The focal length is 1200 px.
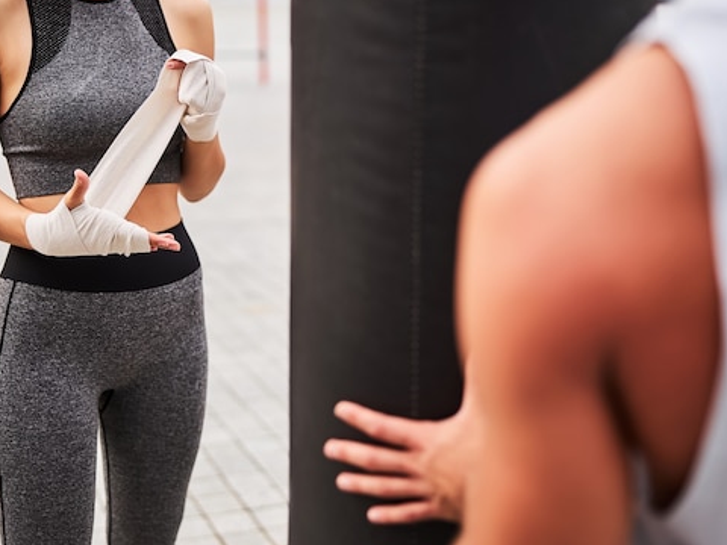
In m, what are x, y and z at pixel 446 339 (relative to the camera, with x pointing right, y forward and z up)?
(0.11, 1.56, -0.09)

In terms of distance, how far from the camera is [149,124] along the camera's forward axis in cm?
209

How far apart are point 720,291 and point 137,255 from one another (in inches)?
56.2

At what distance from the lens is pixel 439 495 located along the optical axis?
1.32 metres

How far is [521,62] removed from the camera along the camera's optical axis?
4.88 feet

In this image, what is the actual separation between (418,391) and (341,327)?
5.5 inches

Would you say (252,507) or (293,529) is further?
(252,507)

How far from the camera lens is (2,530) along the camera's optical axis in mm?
2108

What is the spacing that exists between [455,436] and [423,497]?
11cm

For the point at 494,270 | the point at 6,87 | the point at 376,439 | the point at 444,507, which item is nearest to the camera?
the point at 494,270

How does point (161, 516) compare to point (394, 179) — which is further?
point (161, 516)

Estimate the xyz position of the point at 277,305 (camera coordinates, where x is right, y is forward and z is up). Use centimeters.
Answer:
(-45, 627, -17)

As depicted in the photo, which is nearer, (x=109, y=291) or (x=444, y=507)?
(x=444, y=507)

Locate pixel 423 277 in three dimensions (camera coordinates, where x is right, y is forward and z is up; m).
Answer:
(0.08, 1.54, -0.01)

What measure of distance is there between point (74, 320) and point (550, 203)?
1.35 meters

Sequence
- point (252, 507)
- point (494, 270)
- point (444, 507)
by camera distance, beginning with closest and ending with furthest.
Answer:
point (494, 270) → point (444, 507) → point (252, 507)

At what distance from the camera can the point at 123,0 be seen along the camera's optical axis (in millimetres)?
2162

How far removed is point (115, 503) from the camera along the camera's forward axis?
7.46 ft

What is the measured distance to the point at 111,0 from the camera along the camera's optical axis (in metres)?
2.15

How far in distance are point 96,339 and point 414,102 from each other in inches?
33.1

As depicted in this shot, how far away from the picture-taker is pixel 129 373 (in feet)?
7.00

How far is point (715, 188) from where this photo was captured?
2.85ft

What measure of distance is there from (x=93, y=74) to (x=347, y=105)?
70cm
